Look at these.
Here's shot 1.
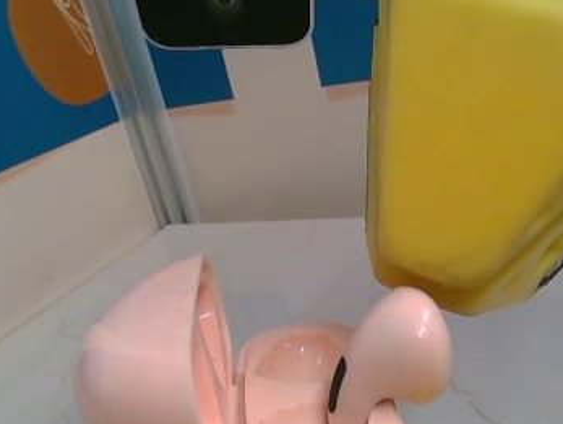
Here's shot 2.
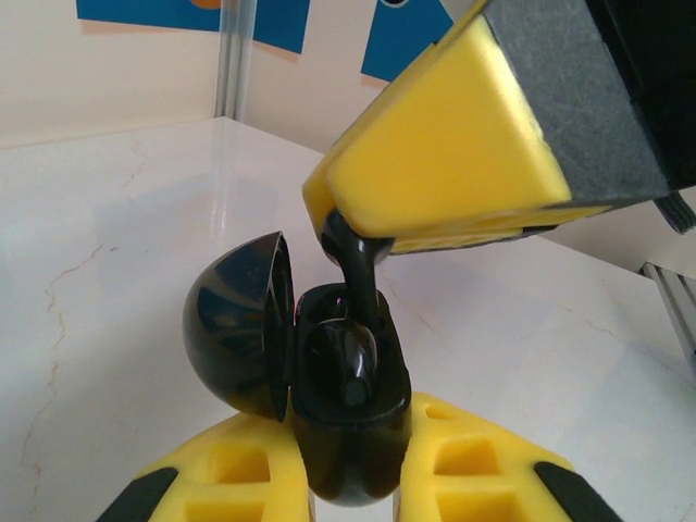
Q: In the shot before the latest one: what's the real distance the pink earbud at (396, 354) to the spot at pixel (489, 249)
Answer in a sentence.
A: A straight line from the pink earbud at (396, 354) to the spot at pixel (489, 249) would be 17 mm long.
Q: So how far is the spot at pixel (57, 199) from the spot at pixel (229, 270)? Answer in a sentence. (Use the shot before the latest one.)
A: The vector from the spot at pixel (57, 199) to the spot at pixel (229, 270) has a length of 215 mm.
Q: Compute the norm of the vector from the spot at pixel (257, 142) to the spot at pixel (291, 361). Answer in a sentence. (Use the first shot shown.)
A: The spot at pixel (257, 142) and the spot at pixel (291, 361) sit about 668 mm from each other.
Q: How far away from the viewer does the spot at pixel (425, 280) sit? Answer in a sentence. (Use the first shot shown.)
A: Measured from the camera, the spot at pixel (425, 280) is 81 mm away.
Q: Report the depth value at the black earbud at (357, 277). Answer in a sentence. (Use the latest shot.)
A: The depth at the black earbud at (357, 277) is 83 mm.
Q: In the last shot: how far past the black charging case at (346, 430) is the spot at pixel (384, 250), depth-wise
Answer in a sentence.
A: Relative to the camera, the spot at pixel (384, 250) is deeper than the black charging case at (346, 430) by 21 mm.
